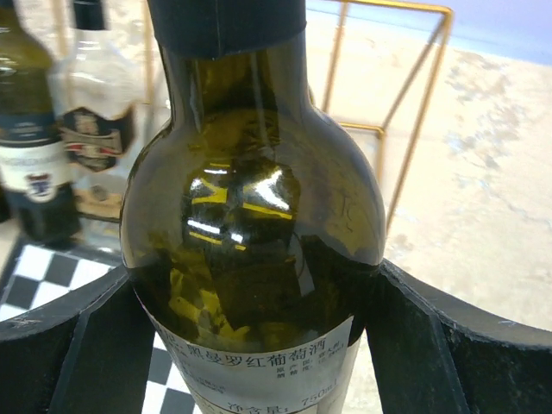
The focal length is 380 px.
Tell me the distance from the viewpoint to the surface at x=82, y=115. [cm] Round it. 33 cm
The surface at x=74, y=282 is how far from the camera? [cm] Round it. 42 cm
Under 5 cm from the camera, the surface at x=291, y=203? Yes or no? No
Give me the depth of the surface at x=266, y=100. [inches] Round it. 3 in
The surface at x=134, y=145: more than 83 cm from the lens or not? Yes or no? No
